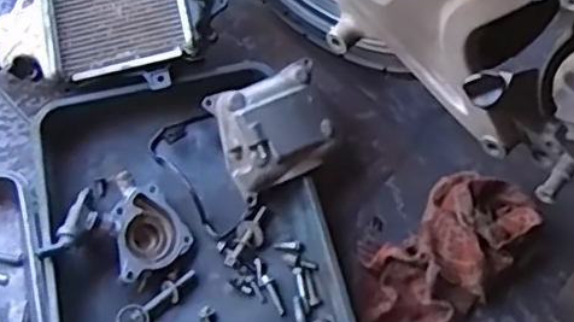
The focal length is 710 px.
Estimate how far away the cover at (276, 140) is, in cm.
75.9
